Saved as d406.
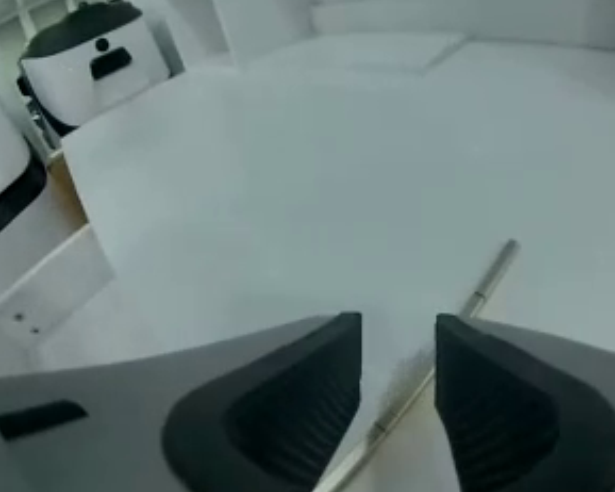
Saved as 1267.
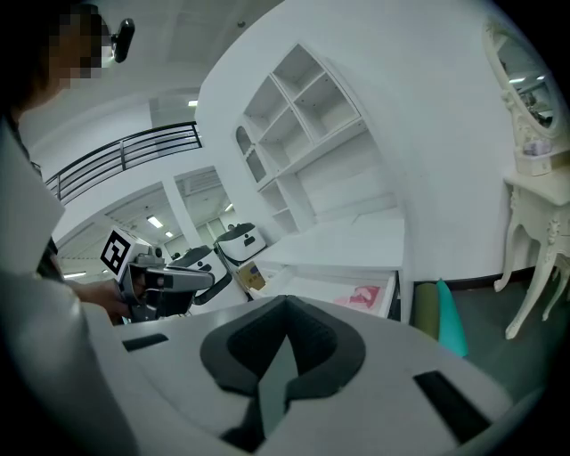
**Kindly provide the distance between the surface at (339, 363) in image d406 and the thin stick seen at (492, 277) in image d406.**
about 0.101 m

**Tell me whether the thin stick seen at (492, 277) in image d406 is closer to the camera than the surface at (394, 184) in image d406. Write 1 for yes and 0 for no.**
1

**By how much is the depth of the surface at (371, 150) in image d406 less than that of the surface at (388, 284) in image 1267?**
0.063 m

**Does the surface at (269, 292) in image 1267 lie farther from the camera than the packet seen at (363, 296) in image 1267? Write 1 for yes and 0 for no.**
1

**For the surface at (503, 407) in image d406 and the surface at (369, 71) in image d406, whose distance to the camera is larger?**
the surface at (369, 71) in image d406

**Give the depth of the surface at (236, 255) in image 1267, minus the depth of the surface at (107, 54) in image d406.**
0.507 m

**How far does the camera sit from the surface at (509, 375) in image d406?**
about 0.071 m

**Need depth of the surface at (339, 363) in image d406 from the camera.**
about 0.107 m

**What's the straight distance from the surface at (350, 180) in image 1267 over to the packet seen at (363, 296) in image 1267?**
about 0.757 m

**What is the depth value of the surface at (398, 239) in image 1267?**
about 0.422 m

